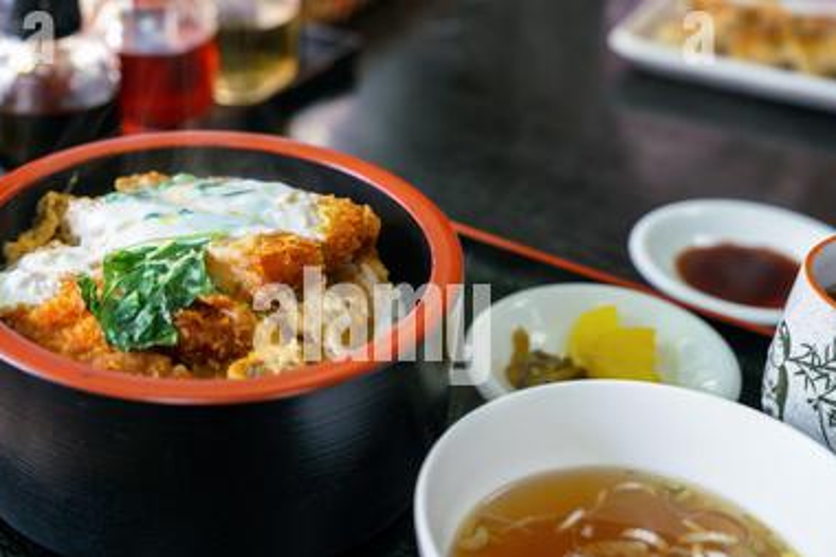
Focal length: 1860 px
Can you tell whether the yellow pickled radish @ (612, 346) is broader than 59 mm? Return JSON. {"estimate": false}
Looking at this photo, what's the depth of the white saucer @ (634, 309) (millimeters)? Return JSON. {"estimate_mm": 660}
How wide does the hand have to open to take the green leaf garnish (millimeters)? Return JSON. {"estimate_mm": 43}
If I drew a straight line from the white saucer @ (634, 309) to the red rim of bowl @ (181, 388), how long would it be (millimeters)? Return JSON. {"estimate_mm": 211}
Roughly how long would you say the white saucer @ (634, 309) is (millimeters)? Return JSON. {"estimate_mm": 91}
